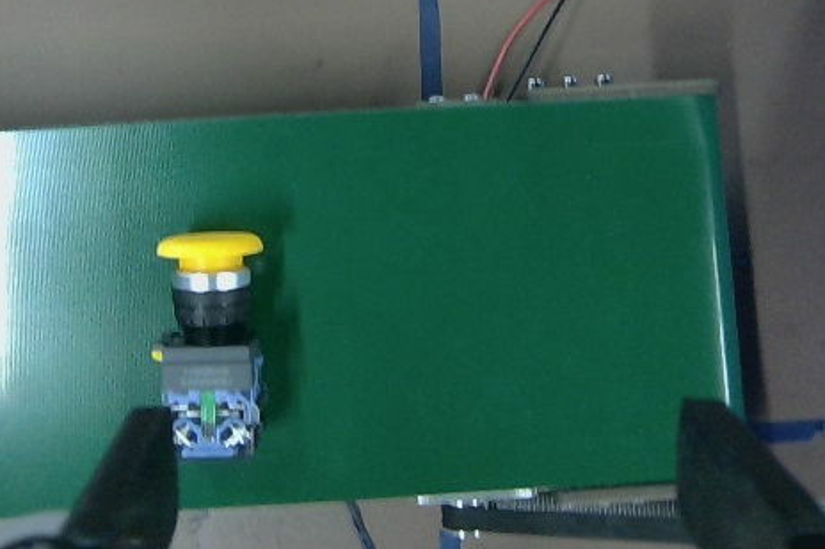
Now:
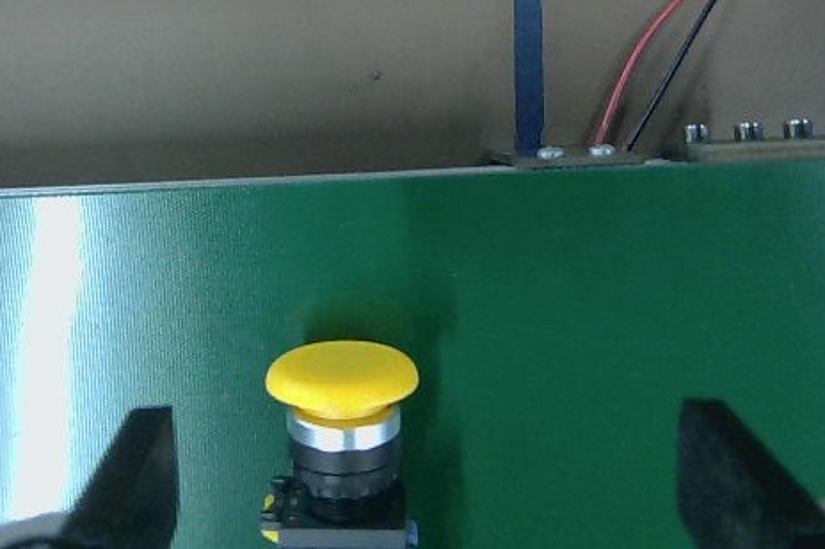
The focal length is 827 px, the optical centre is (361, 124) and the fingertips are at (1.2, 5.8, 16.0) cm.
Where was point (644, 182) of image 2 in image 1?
[472, 115]
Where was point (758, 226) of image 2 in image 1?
[565, 146]
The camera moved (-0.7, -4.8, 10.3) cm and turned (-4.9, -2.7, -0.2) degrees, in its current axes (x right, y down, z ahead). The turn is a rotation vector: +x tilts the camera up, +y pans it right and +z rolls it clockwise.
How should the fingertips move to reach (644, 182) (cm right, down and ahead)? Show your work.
In image 1: (472, 115)
Lens distortion: small
With the camera's turn undone = (472, 115) rotated by (4.9, 2.7, 0.2) degrees = (513, 44)
Parallax in y = 44 − 182 = -138 px
Pixels from centre = 44 − 124 = -80 px
Depth = (focal length × move down − pixels from centre × move ahead) / parallax = (827 × (-4.8) − (-80) × 10.3) / (-138) = (-3969.6 − (-824)) / (-138) = -3145.6 / (-138) = 22.8 cm
Right of the camera = (x − centre x) × depth / focal length = (644 − 361) × 22.8 / 827 = 7.8 cm
Down from the camera = (y − centre y) × depth / focal length = (182 − 124) × 22.8 / 827 = 1.6 cm
From the fingertips = (right, down, depth) − fingertips = (7.8, 1.6, 22.8) − (1.2, 5.8, 16.0) = (6.6, -4.2, 6.8) cm
Is that point where the fingertips would close? no
